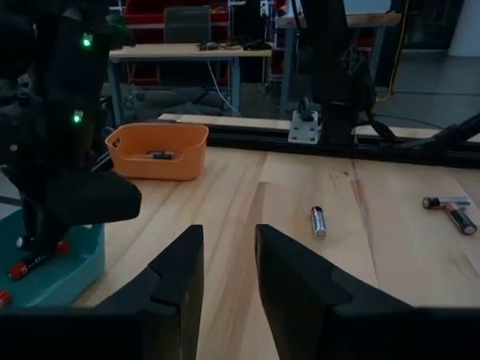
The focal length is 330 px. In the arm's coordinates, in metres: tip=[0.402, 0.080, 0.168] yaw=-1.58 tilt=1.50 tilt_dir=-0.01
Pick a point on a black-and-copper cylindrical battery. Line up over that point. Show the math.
Black-and-copper cylindrical battery: pixel (462, 221)
Where the gripper would land: below the image
Gap right in the image ~ 0.290 m
Gap up in the image ~ 0.226 m
Image right, in the arm's axes = (cos(yaw), sin(yaw)) = (cos(-1.58), sin(-1.58)) = (-0.009, -1.000)
Image up, in the arm's axes = (-sin(yaw), cos(yaw)) = (1.000, -0.009)
Move = gap right * image right + gap up * image up = 0.290 * (-0.009, -1.000) + 0.226 * (1.000, -0.009) = (0.223, -0.292) m
Target = tip + move = (0.402, 0.080) + (0.223, -0.292) = (0.625, -0.212) m
Length of the move = sqrt(0.223**2 + (-0.292)**2) = 0.367 m
Already lined up (within 0.02 m)? 0.367 >= 0.02, so no
